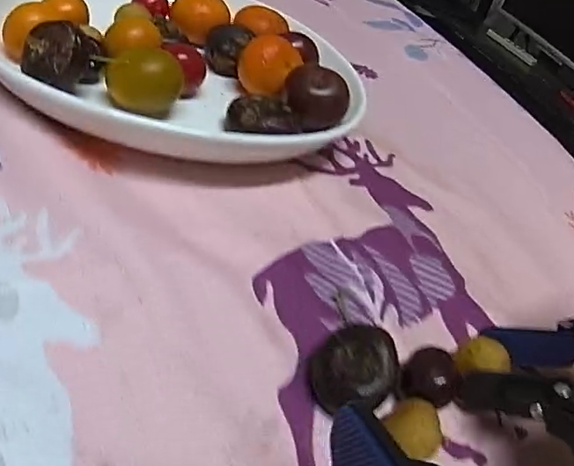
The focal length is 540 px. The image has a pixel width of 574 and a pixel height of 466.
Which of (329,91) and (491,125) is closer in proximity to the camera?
(329,91)

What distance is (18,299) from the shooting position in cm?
17.9

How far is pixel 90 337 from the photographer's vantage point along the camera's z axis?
0.595 ft

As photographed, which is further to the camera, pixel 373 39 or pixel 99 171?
pixel 373 39

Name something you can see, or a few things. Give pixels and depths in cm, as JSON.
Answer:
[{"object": "glossy dark fruit", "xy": [430, 374], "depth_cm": 20.9}, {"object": "yellow fruit", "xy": [412, 425], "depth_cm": 18.9}, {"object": "wrinkled dark fruit", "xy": [356, 369], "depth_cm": 19.7}, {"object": "TV stand", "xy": [551, 76], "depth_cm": 116.9}, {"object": "white plate", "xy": [180, 140], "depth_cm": 23.5}]

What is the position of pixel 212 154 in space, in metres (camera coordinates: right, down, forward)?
(-0.034, -0.037, 0.250)

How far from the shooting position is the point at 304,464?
182mm

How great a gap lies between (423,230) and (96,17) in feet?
0.876

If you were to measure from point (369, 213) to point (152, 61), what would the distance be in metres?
0.143

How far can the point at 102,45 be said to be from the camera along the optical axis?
0.290 m

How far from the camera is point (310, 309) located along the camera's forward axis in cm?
23.3

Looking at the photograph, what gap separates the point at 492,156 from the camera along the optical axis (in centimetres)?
43.9

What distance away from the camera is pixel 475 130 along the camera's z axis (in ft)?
1.511

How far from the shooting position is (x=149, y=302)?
0.202 meters

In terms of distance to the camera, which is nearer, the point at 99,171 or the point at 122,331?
the point at 122,331

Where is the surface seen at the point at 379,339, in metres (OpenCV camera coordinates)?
(0.037, 0.040, 0.206)

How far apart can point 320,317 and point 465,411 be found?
0.082 m

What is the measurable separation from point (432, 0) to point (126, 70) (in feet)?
3.821
